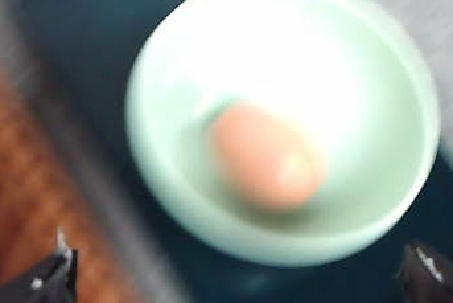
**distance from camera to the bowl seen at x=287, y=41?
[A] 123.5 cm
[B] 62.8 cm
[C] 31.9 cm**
C

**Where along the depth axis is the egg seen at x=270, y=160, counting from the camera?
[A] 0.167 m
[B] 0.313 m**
B

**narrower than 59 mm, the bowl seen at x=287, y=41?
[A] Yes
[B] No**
B

